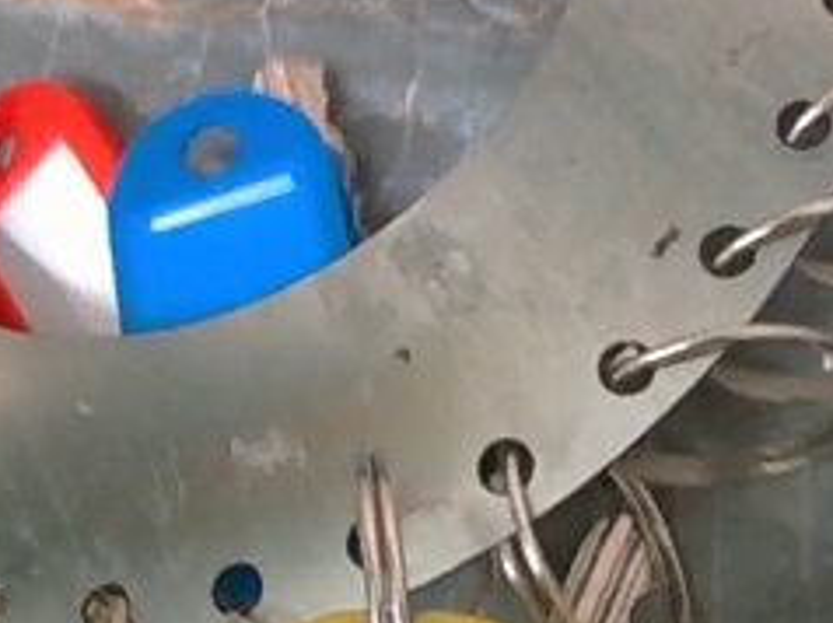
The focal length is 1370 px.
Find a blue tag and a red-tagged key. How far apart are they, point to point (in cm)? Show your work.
Blue tag: pixel (229, 208), depth ~ 12.2 cm
Red-tagged key: pixel (33, 162), depth ~ 13.7 cm
Difference across the image ~ 2.2 cm
Depth difference = 13.7 - 12.2 = 1.5 cm
Straight-line distance = sqrt(difference across the image**2 + depth difference**2) = sqrt(2.2**2 + 1.5**2) = 2.7 cm
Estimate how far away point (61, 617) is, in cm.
11.3
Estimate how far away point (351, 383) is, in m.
0.111
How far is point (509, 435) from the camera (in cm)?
10.6
